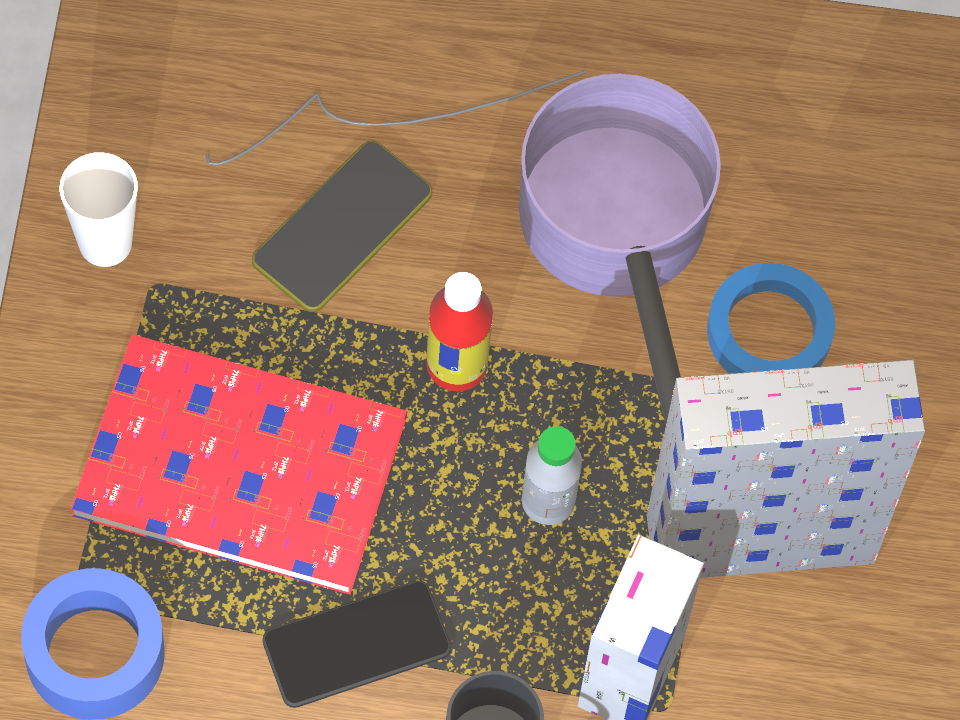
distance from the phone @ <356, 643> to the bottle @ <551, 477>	0.21 meters.
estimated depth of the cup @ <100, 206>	3.25 meters.
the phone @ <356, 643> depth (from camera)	3.11 meters.
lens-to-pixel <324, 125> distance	3.32 meters.
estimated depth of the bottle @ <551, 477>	3.08 meters.
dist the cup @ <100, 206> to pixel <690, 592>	0.65 meters.
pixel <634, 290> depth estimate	3.16 meters.
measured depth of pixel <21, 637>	3.06 meters.
